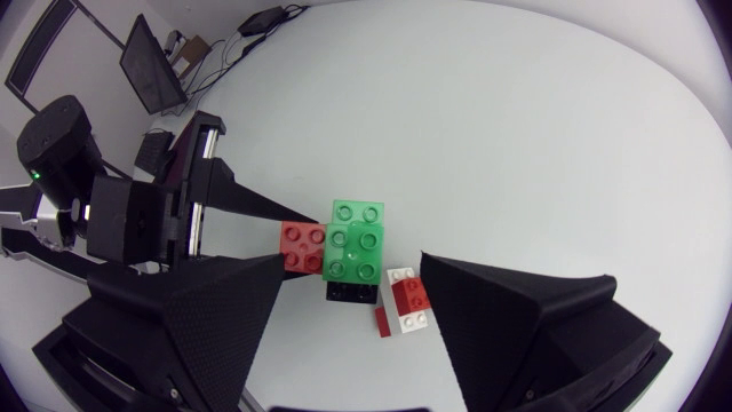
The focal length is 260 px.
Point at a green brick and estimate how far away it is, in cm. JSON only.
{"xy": [355, 240], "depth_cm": 13.4}
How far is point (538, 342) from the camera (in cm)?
4.0
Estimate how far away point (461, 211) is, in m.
0.28
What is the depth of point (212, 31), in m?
1.39
